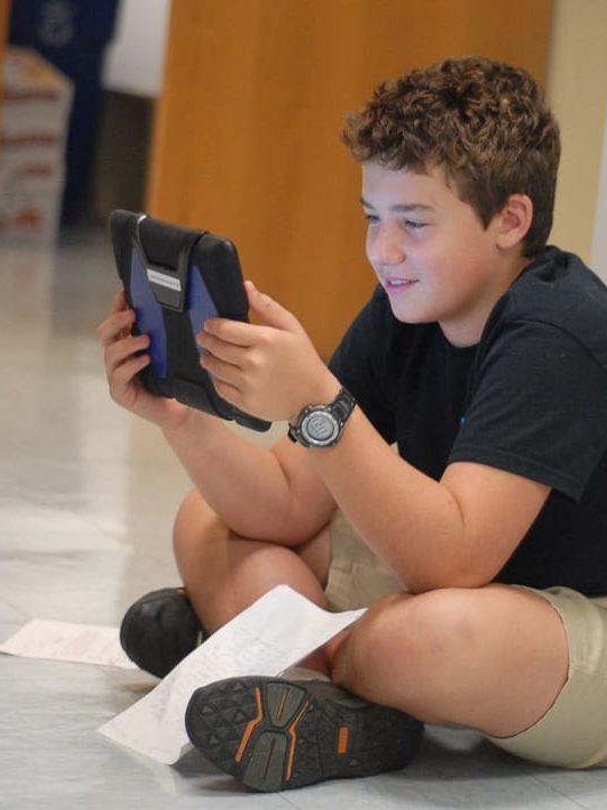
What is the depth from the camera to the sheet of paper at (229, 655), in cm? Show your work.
Edge pixels: (99, 731), (363, 610)
Physical size parallel to the image plane ≈ 31.7 cm
Size in the image = √((363 - 99)² + (731 - 610)²) = 290 px
Focal length ≈ 3180 px
Depth = focal length · physical size / size in the image = 3180 · 31.7 / 290 = 347.6 cm
